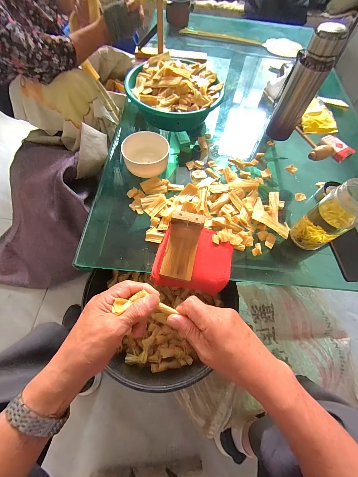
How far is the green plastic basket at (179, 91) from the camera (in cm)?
55.5
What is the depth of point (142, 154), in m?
0.444
